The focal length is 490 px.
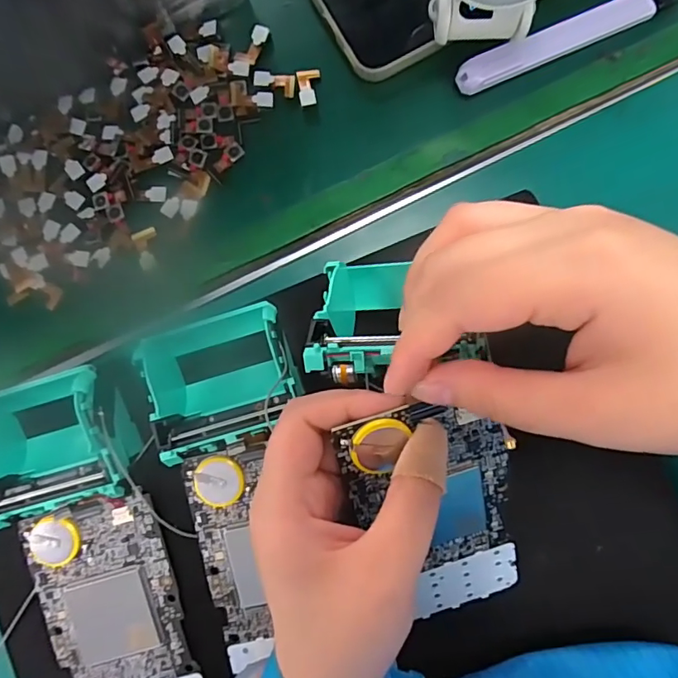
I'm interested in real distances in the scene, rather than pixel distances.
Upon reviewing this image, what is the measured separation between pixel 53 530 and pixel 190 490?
2.76 inches

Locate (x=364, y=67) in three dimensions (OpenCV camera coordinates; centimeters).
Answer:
(1.3, -14.5, 26.1)

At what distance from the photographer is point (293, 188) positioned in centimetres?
26.3

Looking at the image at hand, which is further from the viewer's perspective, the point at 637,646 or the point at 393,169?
the point at 393,169

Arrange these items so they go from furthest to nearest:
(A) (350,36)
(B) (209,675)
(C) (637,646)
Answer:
(A) (350,36) → (B) (209,675) → (C) (637,646)

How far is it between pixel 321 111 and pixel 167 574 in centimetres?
25.3

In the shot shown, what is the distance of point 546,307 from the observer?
12.7 cm

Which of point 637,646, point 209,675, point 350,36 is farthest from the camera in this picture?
point 350,36

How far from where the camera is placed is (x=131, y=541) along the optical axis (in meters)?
0.24

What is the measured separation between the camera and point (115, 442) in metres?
0.23

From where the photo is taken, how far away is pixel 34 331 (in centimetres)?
25.8

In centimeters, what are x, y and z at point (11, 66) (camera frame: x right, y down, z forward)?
(-18.0, -15.0, 26.9)

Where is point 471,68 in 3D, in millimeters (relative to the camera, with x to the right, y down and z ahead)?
(69, -142, 255)

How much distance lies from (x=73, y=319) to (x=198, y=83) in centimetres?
14.4

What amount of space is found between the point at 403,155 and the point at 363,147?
22mm

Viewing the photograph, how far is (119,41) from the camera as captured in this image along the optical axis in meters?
0.27

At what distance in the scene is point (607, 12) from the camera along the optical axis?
263mm

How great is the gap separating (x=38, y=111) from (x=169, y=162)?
81mm

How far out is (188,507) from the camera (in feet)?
0.78

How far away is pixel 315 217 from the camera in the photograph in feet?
0.85

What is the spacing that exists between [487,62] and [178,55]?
0.17 m

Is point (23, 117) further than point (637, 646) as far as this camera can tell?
Yes
